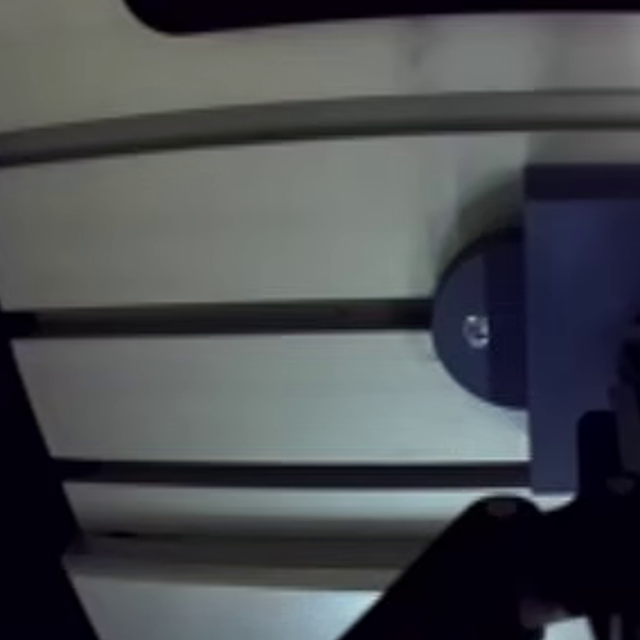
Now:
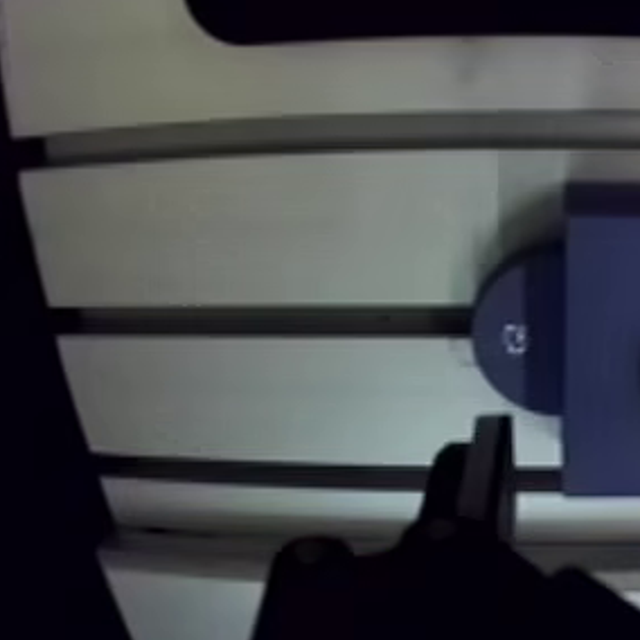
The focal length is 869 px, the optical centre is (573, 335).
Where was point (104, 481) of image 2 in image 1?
[67, 486]
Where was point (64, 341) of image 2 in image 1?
[19, 345]
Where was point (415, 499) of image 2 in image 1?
[382, 499]
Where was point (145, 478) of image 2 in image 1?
[108, 483]
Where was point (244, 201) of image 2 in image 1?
[193, 196]
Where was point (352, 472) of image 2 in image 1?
[317, 471]
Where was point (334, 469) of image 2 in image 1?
[298, 469]
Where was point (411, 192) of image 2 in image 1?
[363, 181]
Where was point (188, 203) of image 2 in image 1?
[136, 200]
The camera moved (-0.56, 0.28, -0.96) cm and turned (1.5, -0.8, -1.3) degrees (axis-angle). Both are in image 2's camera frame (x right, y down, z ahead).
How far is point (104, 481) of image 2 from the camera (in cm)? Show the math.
Match in image 1: (67, 486)
Lens distortion: too large to triangulate
Depth ≈ 24.3 cm
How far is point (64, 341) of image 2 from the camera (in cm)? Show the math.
Match in image 1: (19, 345)
Lens distortion: too large to triangulate
Depth ≈ 22.0 cm
